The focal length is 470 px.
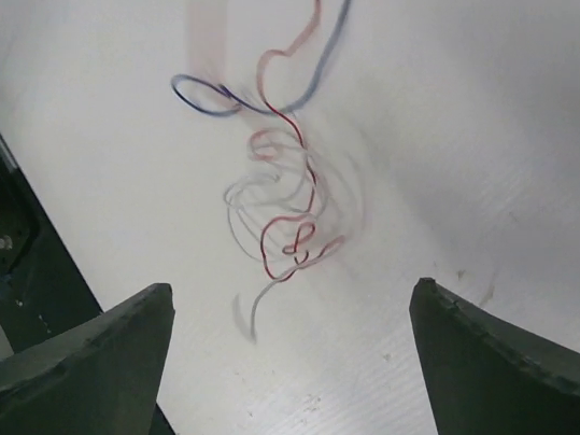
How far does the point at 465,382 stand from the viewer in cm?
10.2

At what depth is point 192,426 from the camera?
12.80 inches

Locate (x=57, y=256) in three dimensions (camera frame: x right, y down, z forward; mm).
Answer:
(-199, 34, 398)

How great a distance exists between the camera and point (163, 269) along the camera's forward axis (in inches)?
13.13

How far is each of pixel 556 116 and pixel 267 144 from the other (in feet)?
0.507

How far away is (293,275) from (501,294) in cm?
11.6

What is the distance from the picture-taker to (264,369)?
29.2 centimetres

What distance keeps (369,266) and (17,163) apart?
13.69 inches

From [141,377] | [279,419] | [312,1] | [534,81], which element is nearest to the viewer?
[141,377]

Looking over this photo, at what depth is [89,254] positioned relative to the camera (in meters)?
0.376

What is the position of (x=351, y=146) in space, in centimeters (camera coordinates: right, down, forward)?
(3.4, -3.9, 25.7)

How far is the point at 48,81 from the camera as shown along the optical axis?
394 millimetres

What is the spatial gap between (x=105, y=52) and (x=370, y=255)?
25.6 centimetres

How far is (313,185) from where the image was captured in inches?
10.62

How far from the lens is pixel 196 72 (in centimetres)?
31.1

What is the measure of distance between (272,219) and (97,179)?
166mm

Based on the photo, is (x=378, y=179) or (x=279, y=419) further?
(x=279, y=419)

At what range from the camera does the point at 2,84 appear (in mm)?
431

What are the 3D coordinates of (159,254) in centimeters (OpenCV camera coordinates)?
(-9.4, 2.7, 33.5)

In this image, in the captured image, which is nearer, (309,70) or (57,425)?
(57,425)

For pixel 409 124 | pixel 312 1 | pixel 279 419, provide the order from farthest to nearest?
pixel 279 419
pixel 312 1
pixel 409 124

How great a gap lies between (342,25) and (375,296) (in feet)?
0.490

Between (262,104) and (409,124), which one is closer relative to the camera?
(409,124)
